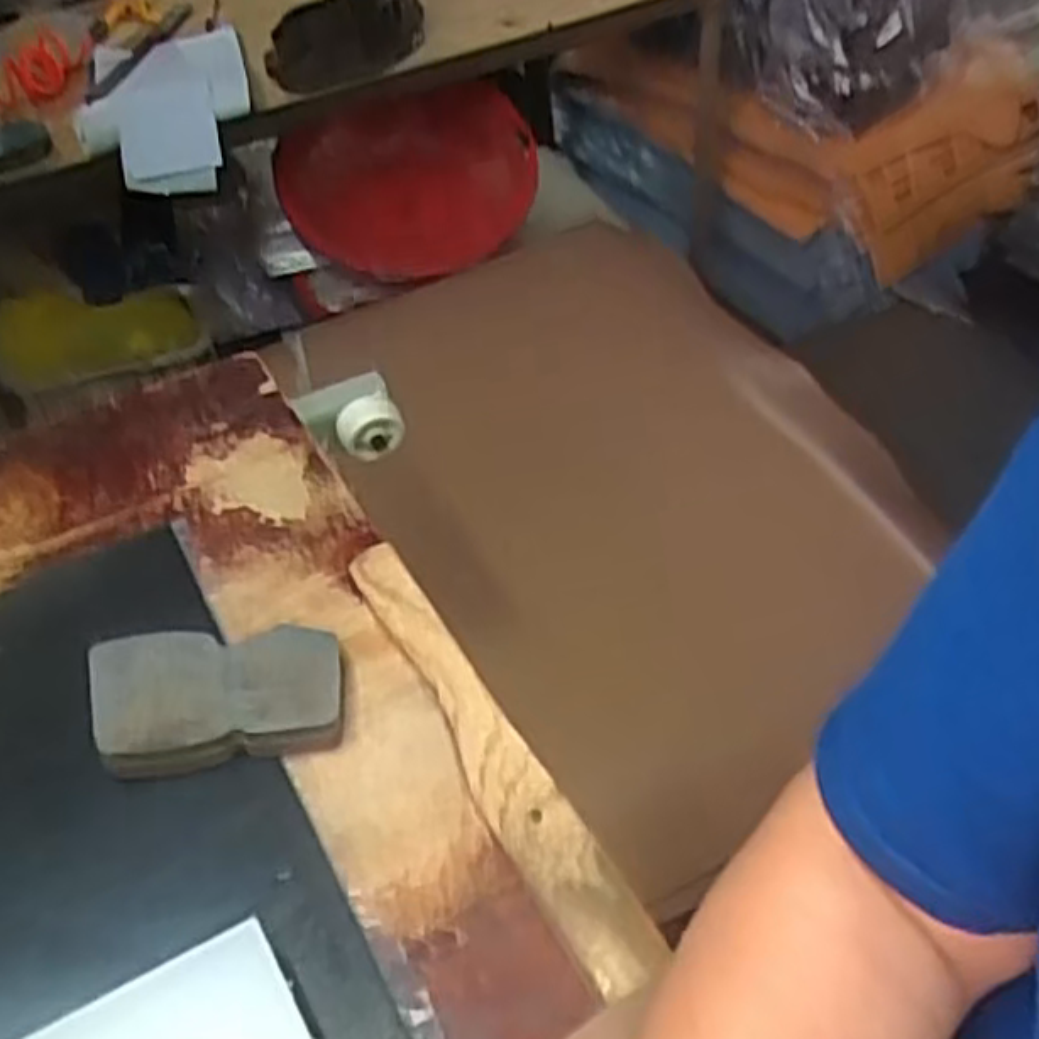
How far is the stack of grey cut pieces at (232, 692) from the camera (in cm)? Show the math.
Edge pixels: (91, 710), (345, 687)
True size ≈ 12.5 cm
Apparent size = √((345 - 91)² + (710 - 687)²) = 255 px
Focal length ≈ 1120 px
Distance = focal length · true size / apparent size = 1120 · 12.5 / 255 = 54.9 cm
